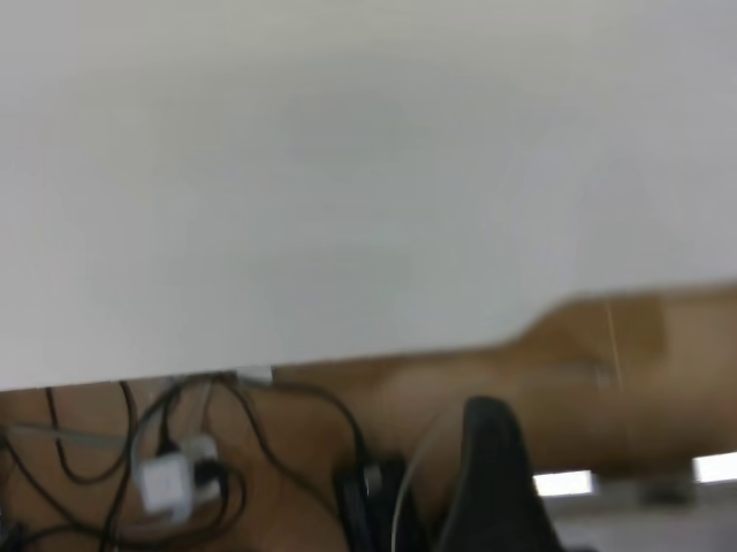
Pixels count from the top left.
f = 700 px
The estimated depth of the white plug adapter at (171, 480) from the camera is 1.157 m.
Comparing the point at (120, 335) and the wooden floor at (403, 393), the more distant object is the wooden floor at (403, 393).
A string stretched from the wooden floor at (403, 393) to the white plug adapter at (171, 480) would measure 0.404 m.
The direct distance between the point at (602, 191) and the point at (523, 307) works out to 0.088 m.
Of the point at (448, 398) and the point at (321, 312), the one with the larger depth is the point at (448, 398).
The point at (195, 339) appears at a camera distance of 0.432 m.
The scene depth at the point at (310, 139) is 0.443 m.
